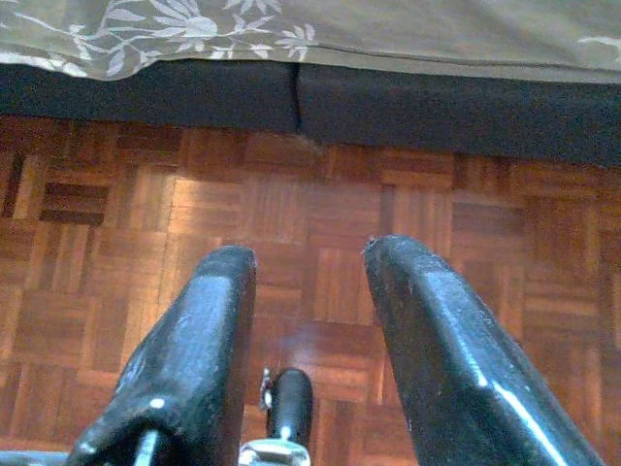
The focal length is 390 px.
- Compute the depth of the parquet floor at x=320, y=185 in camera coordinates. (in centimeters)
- 73.2 centimeters.
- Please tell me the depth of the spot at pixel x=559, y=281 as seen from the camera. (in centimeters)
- 68.7 centimeters.
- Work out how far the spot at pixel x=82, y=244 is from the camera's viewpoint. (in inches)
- 29.8 inches.
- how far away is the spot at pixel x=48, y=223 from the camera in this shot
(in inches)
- 30.4 inches.
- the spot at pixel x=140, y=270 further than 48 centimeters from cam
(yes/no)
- Yes.
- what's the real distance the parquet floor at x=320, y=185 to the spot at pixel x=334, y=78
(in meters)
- 0.222 meters.
